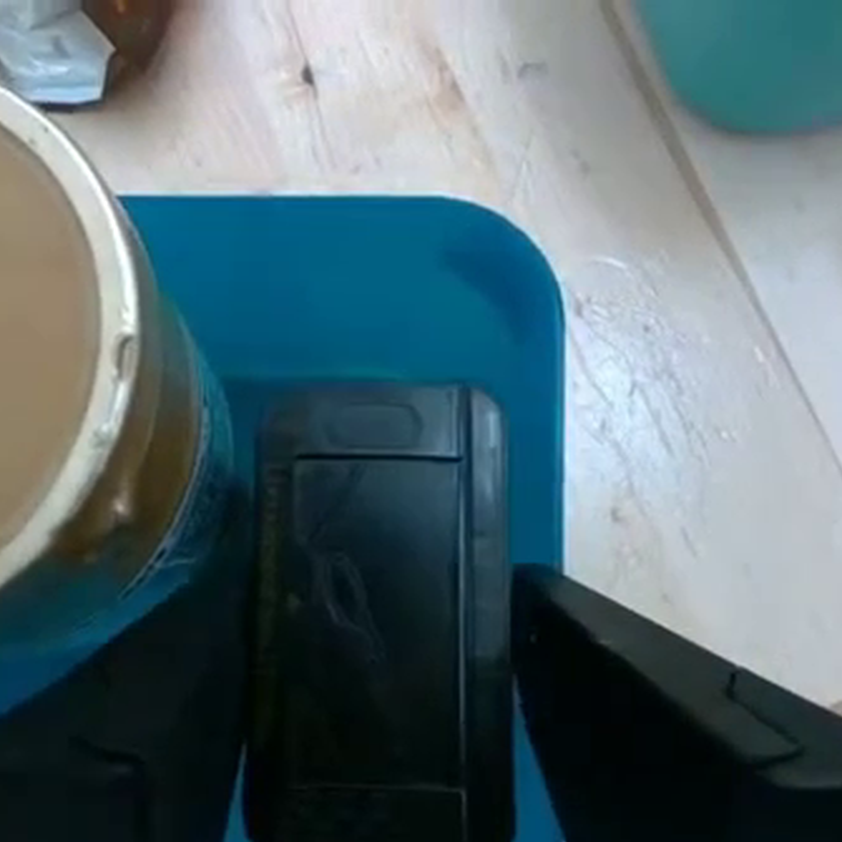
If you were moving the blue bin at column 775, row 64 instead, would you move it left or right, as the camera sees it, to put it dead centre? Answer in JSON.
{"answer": "left"}
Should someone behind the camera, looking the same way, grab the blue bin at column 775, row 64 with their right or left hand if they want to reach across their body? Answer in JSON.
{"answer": "left"}
